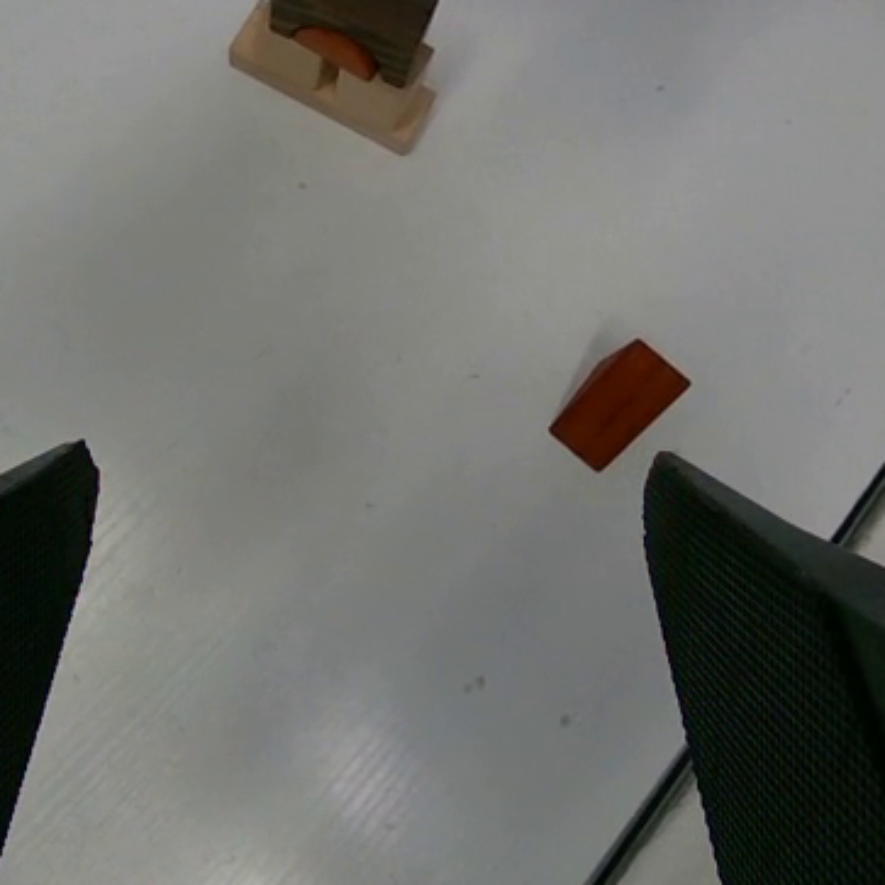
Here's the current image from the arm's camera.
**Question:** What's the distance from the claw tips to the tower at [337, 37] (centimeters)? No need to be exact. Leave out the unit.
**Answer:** 27

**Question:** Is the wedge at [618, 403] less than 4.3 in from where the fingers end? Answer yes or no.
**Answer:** No

